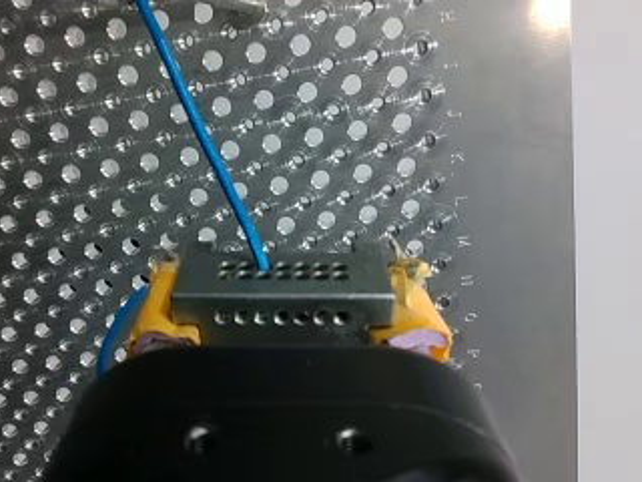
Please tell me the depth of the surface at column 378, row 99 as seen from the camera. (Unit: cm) 30.2 cm
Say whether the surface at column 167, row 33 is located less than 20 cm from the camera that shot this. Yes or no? no
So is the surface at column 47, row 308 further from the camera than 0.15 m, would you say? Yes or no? yes
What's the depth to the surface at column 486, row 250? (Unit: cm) 32.2 cm
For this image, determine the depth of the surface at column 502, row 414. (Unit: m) 0.351 m
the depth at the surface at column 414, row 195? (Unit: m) 0.315 m
